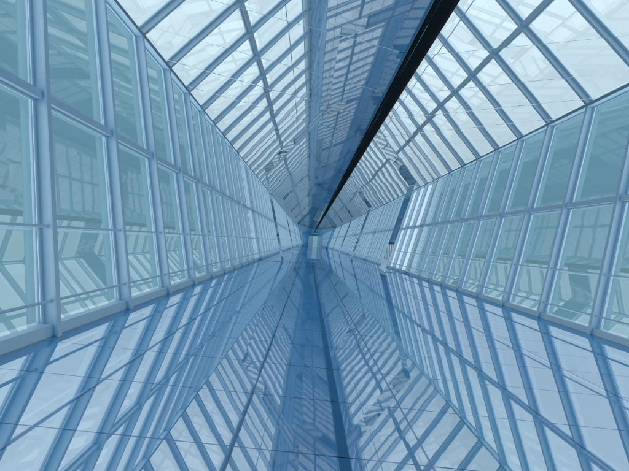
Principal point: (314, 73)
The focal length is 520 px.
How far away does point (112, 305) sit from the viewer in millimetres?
6156

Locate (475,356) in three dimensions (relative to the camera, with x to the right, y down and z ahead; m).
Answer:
(1.73, 3.05, 5.60)

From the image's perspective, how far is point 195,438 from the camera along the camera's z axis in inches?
106

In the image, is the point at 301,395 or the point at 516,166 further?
the point at 516,166

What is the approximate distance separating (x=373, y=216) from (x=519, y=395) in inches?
1592

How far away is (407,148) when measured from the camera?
49.1 ft

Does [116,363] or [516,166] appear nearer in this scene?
[116,363]

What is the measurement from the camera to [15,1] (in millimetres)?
42046

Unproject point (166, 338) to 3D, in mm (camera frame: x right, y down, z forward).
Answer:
(-1436, 2571, 5034)

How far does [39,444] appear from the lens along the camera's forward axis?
2.44m

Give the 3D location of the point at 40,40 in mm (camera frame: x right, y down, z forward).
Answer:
(-2938, -354, 5584)

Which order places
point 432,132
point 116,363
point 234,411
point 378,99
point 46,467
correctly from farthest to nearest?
point 432,132 → point 378,99 → point 116,363 → point 234,411 → point 46,467

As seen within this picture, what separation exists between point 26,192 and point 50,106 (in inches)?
1237

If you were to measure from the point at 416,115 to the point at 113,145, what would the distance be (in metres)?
6.04

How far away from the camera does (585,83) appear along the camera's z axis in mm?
9632

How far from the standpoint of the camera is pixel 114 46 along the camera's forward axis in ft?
118

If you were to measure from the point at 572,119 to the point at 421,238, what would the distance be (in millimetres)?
18712

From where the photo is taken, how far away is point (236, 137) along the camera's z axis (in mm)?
18745

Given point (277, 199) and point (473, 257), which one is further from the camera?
point (277, 199)

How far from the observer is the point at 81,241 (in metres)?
26.9

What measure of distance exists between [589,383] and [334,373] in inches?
97.2

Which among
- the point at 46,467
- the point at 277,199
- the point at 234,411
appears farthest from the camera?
the point at 277,199

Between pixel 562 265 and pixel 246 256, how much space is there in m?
19.8
